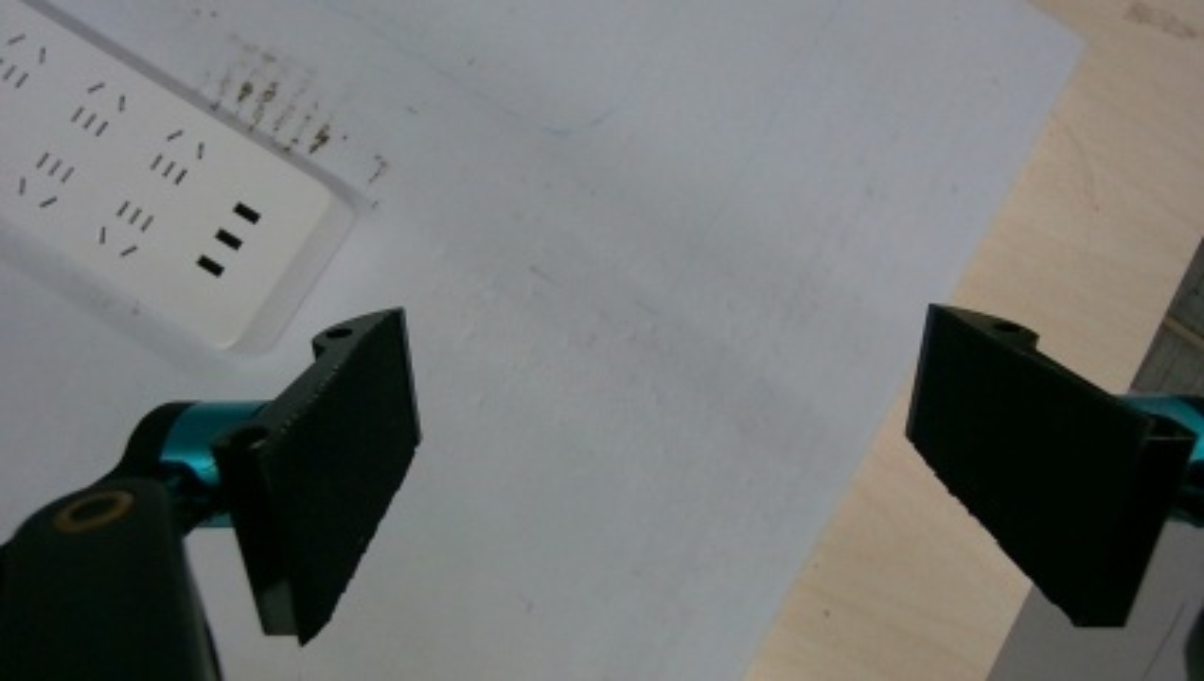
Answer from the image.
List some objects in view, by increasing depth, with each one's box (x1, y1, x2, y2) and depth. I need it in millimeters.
white power strip: [0, 0, 352, 349], 271 mm
white paper sheet: [0, 0, 1079, 681], 306 mm

